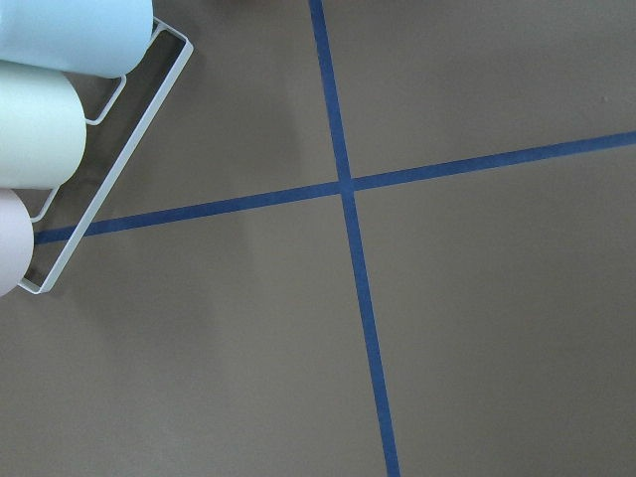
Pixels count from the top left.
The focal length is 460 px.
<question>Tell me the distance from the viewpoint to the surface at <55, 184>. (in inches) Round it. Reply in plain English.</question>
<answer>The distance from the camera to the surface at <55, 184> is 11 inches.</answer>
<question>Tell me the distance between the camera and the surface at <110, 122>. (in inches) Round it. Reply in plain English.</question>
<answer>The depth at the surface at <110, 122> is 15 inches.</answer>
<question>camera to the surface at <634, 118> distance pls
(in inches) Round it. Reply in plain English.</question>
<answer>The distance between the camera and the surface at <634, 118> comes out to 14 inches.</answer>
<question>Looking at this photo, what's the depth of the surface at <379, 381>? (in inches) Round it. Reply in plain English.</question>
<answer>As far as I can tell, the surface at <379, 381> is 15 inches from the camera.</answer>
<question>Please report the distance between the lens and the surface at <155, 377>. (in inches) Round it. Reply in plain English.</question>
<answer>From the viewpoint of this photo, the surface at <155, 377> is 15 inches away.</answer>
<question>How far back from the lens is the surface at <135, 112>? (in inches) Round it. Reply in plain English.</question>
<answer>The image puts the surface at <135, 112> at a depth of 15 inches.</answer>
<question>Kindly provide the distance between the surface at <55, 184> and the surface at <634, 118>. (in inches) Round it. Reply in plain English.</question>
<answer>Between the surface at <55, 184> and the surface at <634, 118>, the distance is 16 inches.</answer>
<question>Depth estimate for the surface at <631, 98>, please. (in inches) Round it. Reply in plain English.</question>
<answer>Along the camera's viewing axis, the surface at <631, 98> is 14 inches out.</answer>
